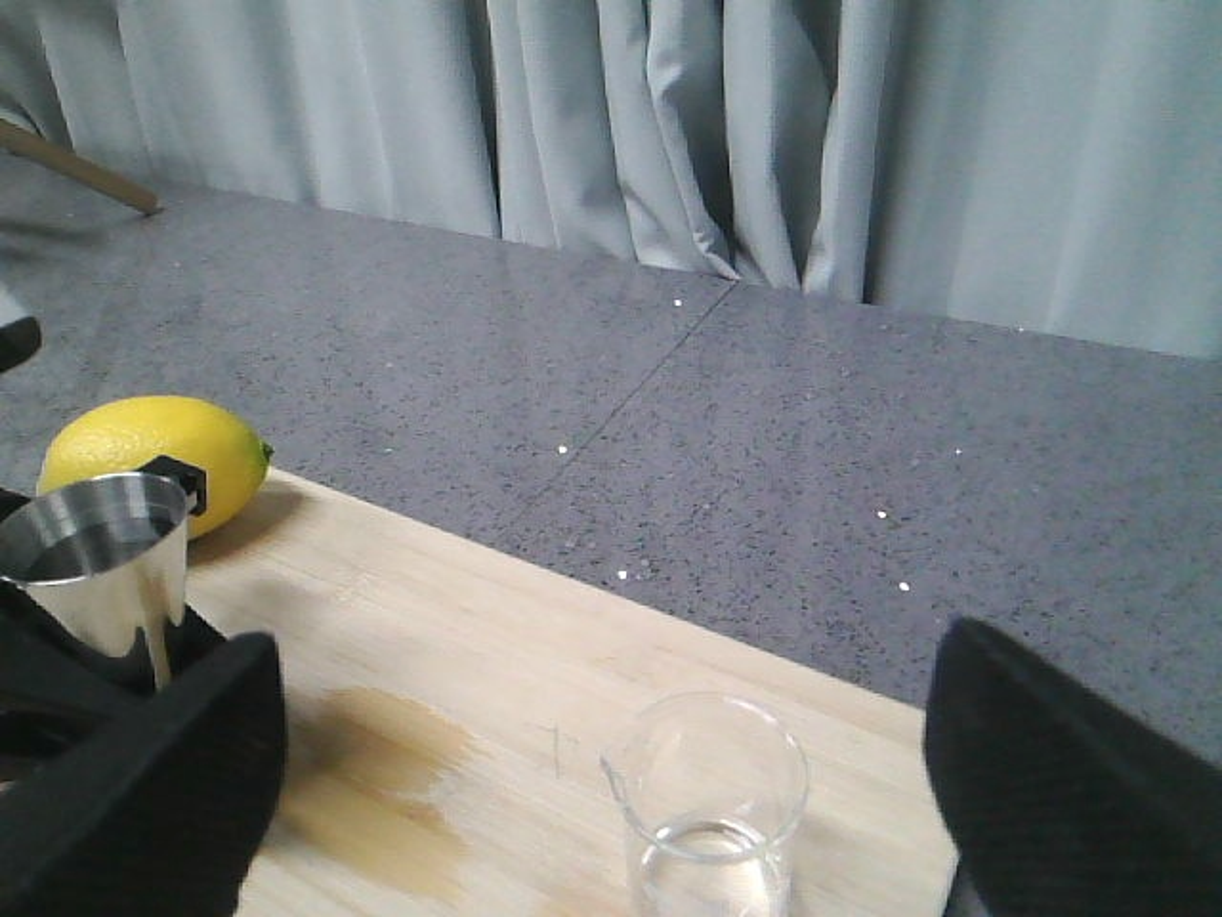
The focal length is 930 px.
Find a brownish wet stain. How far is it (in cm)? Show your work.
Position in the image: (371, 755)
Endpoints: (360, 873), (402, 698)
Apparent size = √((402 - 360)² + (873 - 698)²) = 180 px
Physical size ≈ 6.3 cm
Depth = focal length × physical size / apparent size = 930 × 6.3 / 180 = 32.5 cm
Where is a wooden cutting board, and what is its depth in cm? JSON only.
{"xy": [464, 679], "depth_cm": 34.4}
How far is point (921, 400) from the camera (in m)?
0.520
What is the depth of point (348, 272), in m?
0.693
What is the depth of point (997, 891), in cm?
9.1
